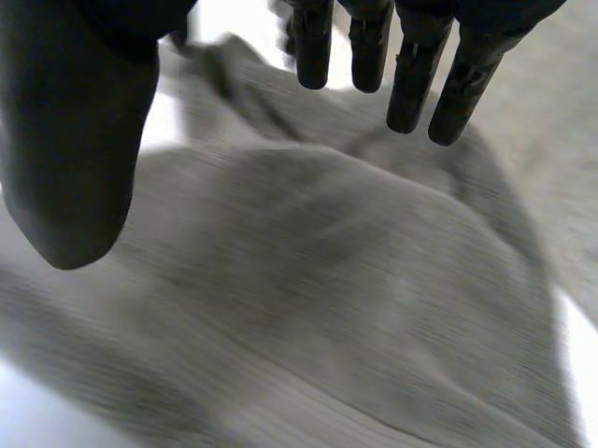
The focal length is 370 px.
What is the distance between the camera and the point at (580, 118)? Approx. 56.3cm
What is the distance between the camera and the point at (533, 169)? Approx. 61.0cm
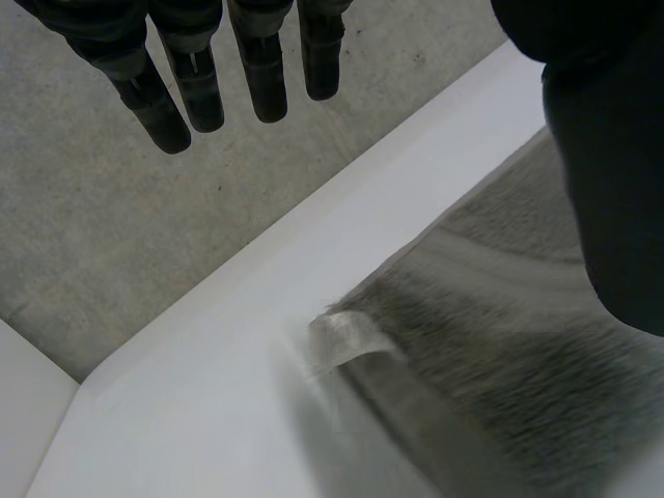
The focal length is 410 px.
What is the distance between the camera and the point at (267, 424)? Approx. 24.9cm
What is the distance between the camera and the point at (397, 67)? Approx. 71.4cm
